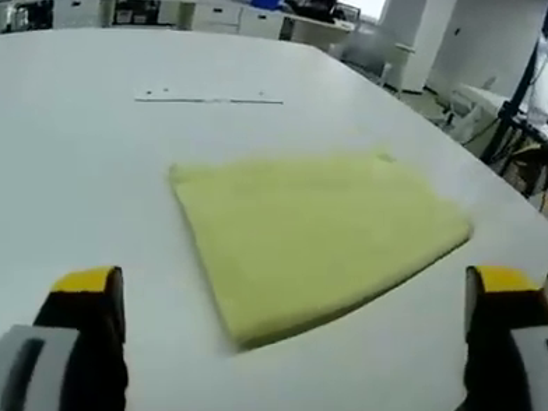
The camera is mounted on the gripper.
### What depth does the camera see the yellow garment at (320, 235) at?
31.3 cm

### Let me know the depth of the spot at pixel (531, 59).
54.4 cm

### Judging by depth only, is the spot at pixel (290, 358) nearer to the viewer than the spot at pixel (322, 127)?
yep

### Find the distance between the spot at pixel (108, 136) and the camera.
35.6 cm

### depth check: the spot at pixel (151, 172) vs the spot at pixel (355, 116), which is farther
the spot at pixel (355, 116)

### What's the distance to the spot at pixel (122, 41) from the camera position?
67.2 cm

